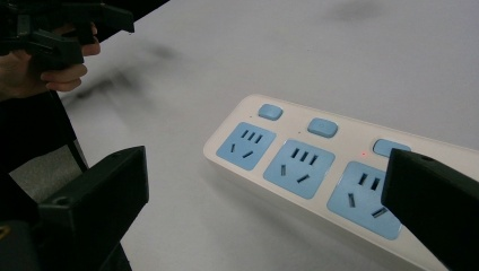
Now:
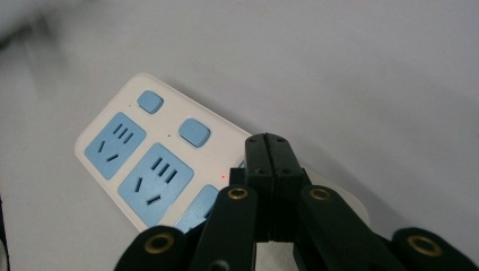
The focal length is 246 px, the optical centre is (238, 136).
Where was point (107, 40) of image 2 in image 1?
[190, 83]
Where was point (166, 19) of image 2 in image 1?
[244, 65]
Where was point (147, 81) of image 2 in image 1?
[262, 98]
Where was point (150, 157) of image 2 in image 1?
[287, 149]
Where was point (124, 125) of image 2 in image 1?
[251, 131]
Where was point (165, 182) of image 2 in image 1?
[309, 164]
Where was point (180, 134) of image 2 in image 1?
[309, 131]
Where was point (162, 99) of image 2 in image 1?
[281, 109]
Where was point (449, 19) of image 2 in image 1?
out of view
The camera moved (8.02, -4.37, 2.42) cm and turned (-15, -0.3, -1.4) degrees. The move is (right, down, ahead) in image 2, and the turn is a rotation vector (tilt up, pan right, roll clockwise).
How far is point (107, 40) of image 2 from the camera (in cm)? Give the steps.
Match in image 1: (190, 83)
Lens distortion: small
Corrected for the turn = (190, 83) rotated by (15, 0.3, 1.4) degrees = (189, 9)
Disparity in x = 189 - 107 = 82 px
Pixels from centre = 189 - 238 = -49 px
Depth = (focal length · move right - pixels from centre · move ahead) / disparity = (246 · 8.02 - (-49) · 2.42) / 82 = (1972.92 - (-118.58)) / 82 = 2091.5 / 82 = 25.5 cm
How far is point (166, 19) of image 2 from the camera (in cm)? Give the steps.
Match in image 1: (244, 65)
Lens distortion: small
Corrected for the turn = (244, 65) rotated by (15, 0.3, 1.4) degrees = (249, -12)
Disparity in x = 249 - 166 = 83 px
Pixels from centre = 249 - 238 = 11 px
Depth = (focal length · move right - pixels from centre · move ahead) / disparity = (246 · 8.02 - 11 · 2.42) / 83 = (1972.92 - 26.62) / 83 = 1946.3 / 83 = 23.4 cm
